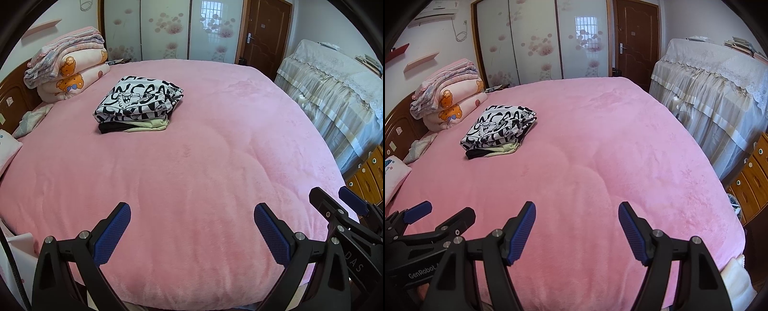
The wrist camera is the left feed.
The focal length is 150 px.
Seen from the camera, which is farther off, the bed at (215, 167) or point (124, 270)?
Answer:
the bed at (215, 167)
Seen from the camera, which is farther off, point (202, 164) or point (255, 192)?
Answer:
point (202, 164)
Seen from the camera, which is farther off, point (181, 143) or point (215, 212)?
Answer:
point (181, 143)
